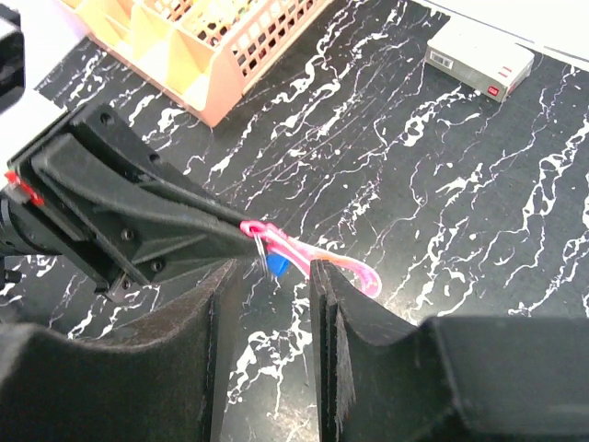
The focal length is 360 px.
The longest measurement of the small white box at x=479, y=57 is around 118mm.
